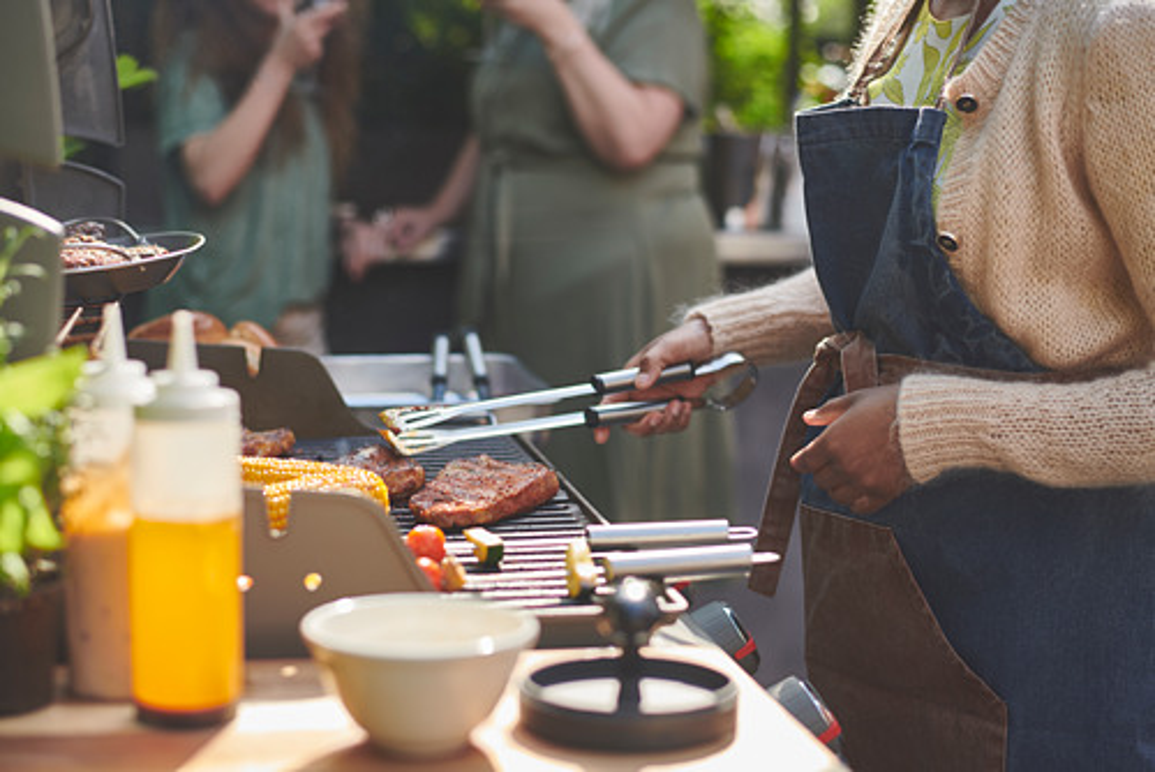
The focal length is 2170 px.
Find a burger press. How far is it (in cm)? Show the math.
Position in the image: (629, 687)
Endpoints: (520, 685), (735, 689)
Apparent span = √((735 − 520)² + (689 − 685)²) = 215 px
True span ≈ 12.9 cm
Depth = focal length × true span / apparent span = 2170 × 12.9 / 215 = 130.2 cm
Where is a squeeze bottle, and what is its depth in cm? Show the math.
Position in the image: (185, 544)
Endpoints: (185, 313), (185, 724)
Apparent span = 724 − 313 = 411 px
True span ≈ 23.8 cm
Depth = focal length × true span / apparent span = 2170 × 23.8 / 411 = 125.7 cm
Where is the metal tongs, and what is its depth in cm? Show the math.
Position in the image: (599, 414)
Endpoints: (382, 433), (756, 373)
Apparent span = √((756 − 382)² + (433 − 373)²) = 379 px
True span ≈ 34.3 cm
Depth = focal length × true span / apparent span = 2170 × 34.3 / 379 = 196.4 cm
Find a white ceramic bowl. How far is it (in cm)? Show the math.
Position in the image: (419, 664)
Endpoints: (313, 655), (511, 666)
Apparent span = √((511 − 313)² + (666 − 655)²) = 198 px
True span ≈ 11.4 cm
Depth = focal length × true span / apparent span = 2170 × 11.4 / 198 = 124.9 cm
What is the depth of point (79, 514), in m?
1.31
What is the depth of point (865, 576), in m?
1.81
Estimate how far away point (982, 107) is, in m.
1.68
